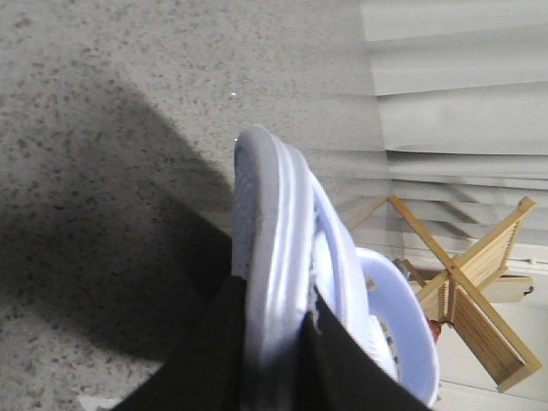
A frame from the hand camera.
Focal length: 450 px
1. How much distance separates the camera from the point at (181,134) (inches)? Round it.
8
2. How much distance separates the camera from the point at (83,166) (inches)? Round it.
6
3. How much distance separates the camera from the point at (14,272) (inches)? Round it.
5
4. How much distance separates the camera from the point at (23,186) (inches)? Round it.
5
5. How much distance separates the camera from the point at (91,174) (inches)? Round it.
6
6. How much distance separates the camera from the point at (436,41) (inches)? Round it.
25
